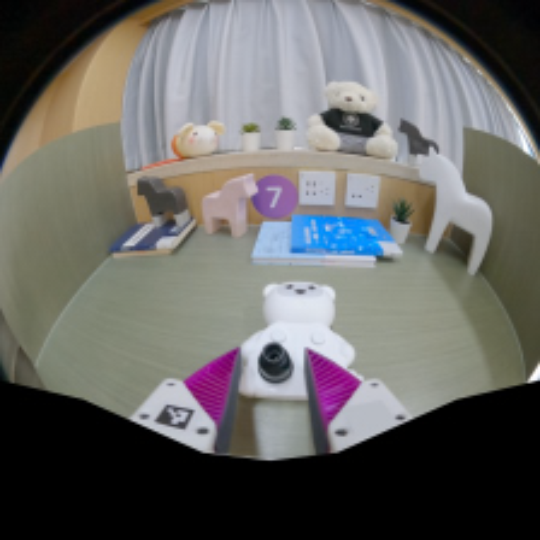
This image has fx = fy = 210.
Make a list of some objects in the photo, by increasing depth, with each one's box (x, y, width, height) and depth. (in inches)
black cylindrical knob: [258, 342, 36, 41], 6.2 in
white bear figurine: [239, 282, 115, 118], 8.9 in
black horse figurine: [398, 121, 41, 33], 16.3 in
small potted plant: [391, 198, 24, 45], 16.9 in
blue book: [251, 222, 125, 46], 17.0 in
plush toy: [306, 82, 92, 77], 17.0 in
blue book: [292, 215, 111, 43], 17.0 in
pink horse figurine: [202, 174, 56, 62], 17.9 in
white power socket: [345, 174, 36, 33], 18.1 in
black horse figurine: [137, 176, 53, 51], 18.2 in
blue book: [108, 219, 87, 37], 18.4 in
white power socket: [299, 171, 36, 34], 18.6 in
small potted plant: [275, 118, 22, 34], 18.9 in
plush toy: [171, 121, 53, 38], 18.9 in
small potted plant: [241, 123, 19, 29], 20.7 in

